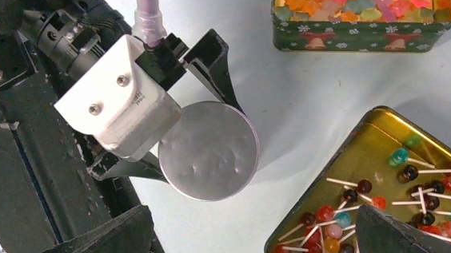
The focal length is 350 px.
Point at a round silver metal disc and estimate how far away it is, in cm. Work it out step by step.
Pixel: (209, 150)
Opposite edges: (182, 193), (239, 111)
Apparent size = √((239 - 182)² + (193 - 111)²) = 100 px
Real size ≈ 8.2 cm
Distance from the camera = focal length × real size / apparent size = 350 × 8.2 / 100 = 28.7 cm
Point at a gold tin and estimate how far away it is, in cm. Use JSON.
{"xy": [386, 132], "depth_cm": 34.0}
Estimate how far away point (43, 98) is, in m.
0.38
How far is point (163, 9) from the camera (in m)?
0.39
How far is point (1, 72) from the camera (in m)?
0.38
